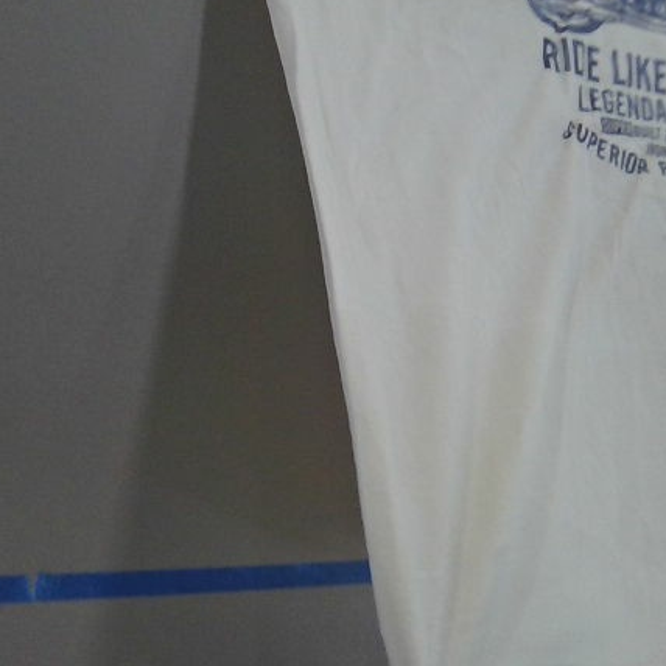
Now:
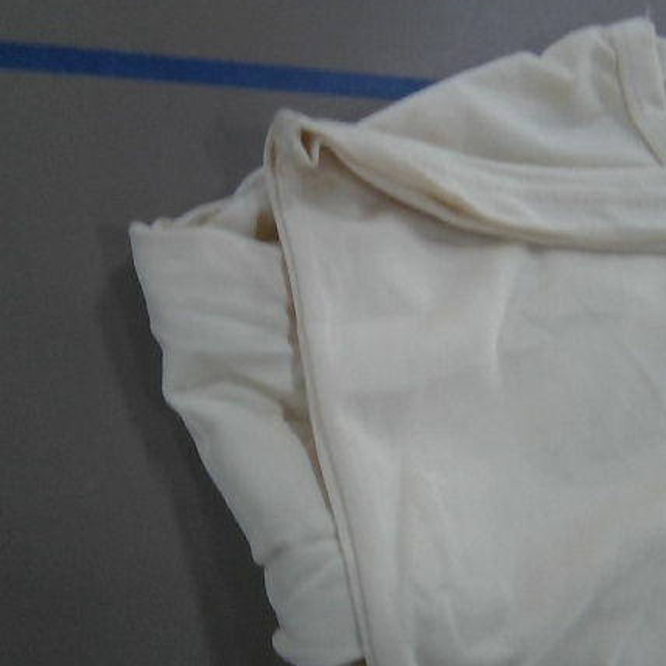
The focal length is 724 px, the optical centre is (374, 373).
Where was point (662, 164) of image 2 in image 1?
out of view
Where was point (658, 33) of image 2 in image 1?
out of view
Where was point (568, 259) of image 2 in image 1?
out of view
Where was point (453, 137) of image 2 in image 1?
out of view
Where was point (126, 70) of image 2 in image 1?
out of view
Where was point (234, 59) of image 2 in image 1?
out of view
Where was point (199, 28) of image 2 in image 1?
out of view
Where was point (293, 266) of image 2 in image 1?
out of view
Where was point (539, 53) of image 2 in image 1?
out of view
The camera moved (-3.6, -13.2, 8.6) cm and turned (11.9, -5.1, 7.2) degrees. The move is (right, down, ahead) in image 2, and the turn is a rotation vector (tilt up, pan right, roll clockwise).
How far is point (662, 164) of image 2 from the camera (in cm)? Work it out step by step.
Match in image 1: out of view, so can't triangulate
Estimated depth: about 25.5 cm
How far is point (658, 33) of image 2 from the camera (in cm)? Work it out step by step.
Match in image 1: out of view, so can't triangulate
Estimated depth: about 28.6 cm
